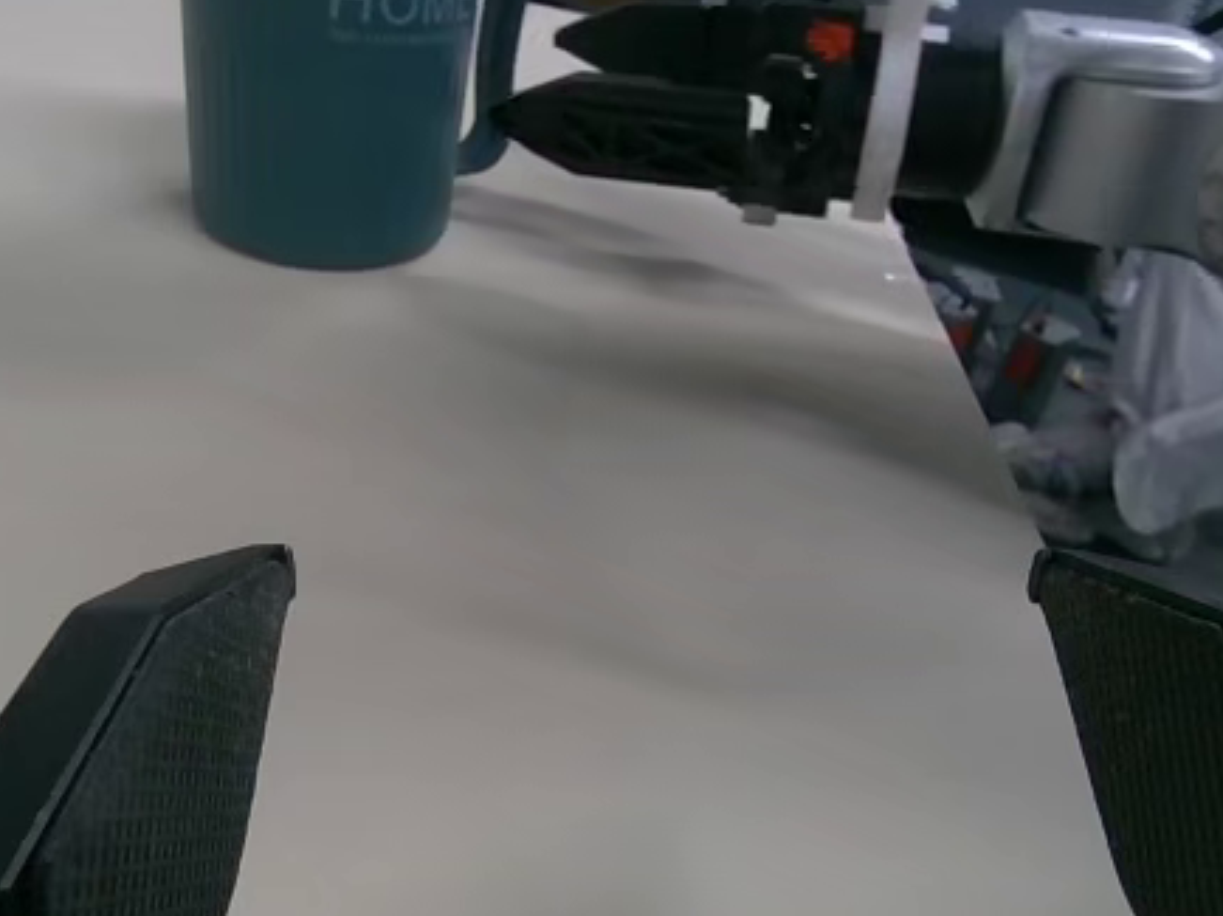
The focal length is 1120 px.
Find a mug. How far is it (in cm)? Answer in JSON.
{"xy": [331, 52], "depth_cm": 26.8}
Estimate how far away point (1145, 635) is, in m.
0.09
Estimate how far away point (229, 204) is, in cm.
29.8
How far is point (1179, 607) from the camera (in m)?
0.08
